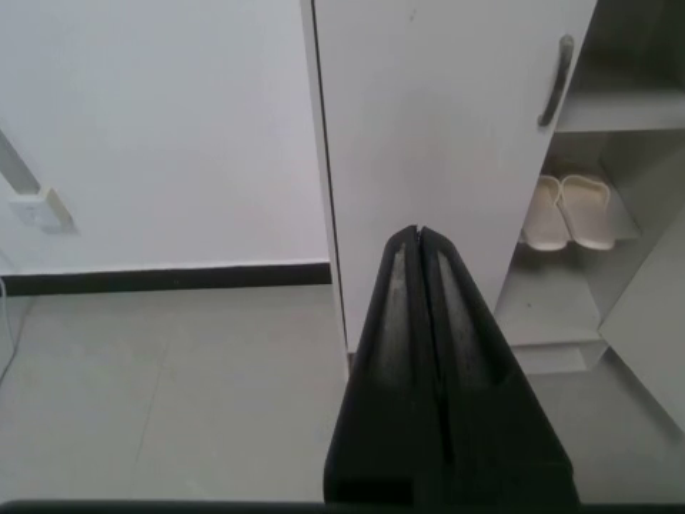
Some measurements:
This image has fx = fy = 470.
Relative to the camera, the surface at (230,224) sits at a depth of 44.7in.
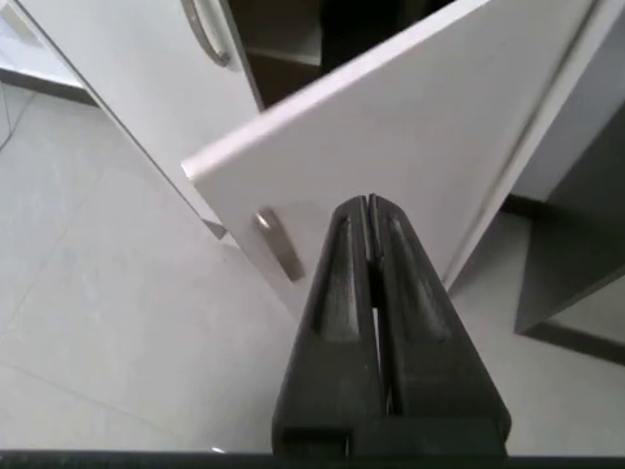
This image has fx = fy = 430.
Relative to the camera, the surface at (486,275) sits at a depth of 41.5in.
